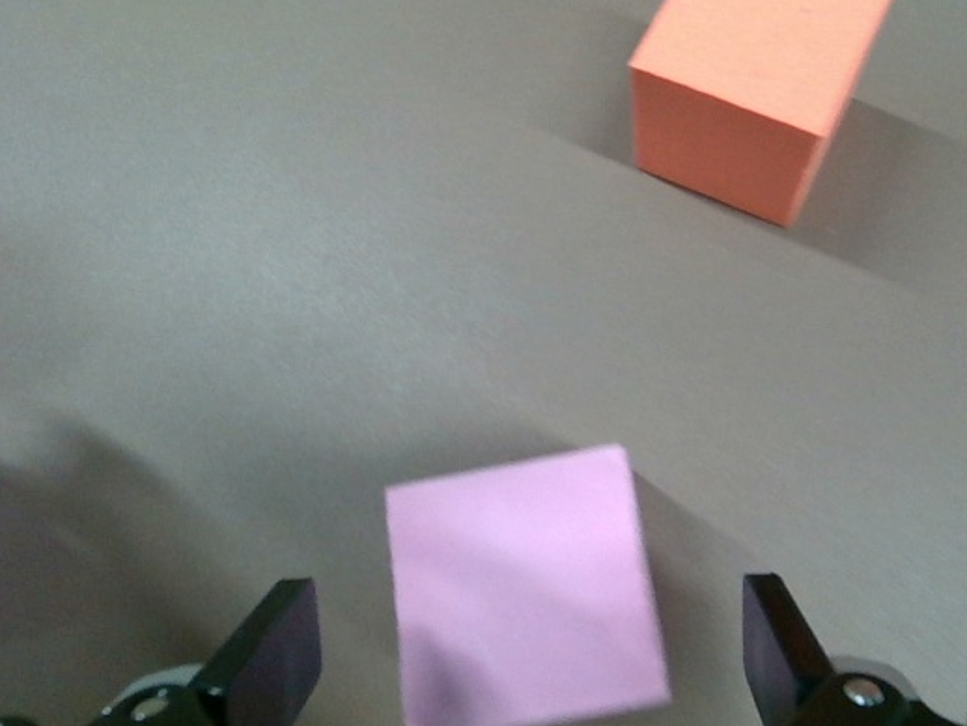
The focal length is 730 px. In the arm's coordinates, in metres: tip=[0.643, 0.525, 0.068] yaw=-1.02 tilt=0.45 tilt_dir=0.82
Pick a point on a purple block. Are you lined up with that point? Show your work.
Purple block: at (527, 616)
Going straight down, the gripper lands at: (535, 587)
Gap right in the picture: about -0.002 m
Gap up in the picture: about -0.007 m
Picture right, in the arm's axes = (cos(yaw), sin(yaw)) = (cos(-1.02), sin(-1.02)) = (0.523, -0.852)
Picture up, in the arm's axes = (-sin(yaw), cos(yaw)) = (0.852, 0.523)
Move = gap right * picture right + gap up * picture up = -0.002 * (0.523, -0.852) + (-0.007) * (0.852, 0.523) = (-0.007, -0.002) m
Goal = tip + move = (0.643, 0.525) + (-0.007, -0.002) = (0.636, 0.523) m
Distance to move = sqrt((-0.007)^2 + (-0.002)^2) = 0.007 m
Lined up (within 0.02 m)? 0.007 < 0.02, so yes
